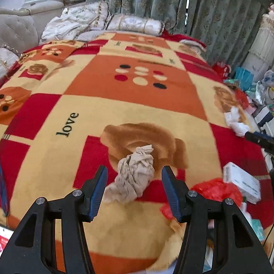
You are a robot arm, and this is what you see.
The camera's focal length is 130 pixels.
the crumpled beige paper wad at pixel <134, 174> breadth (cm) = 4.3
depth at the crumpled beige paper wad at pixel <134, 174> (cm) = 14.6
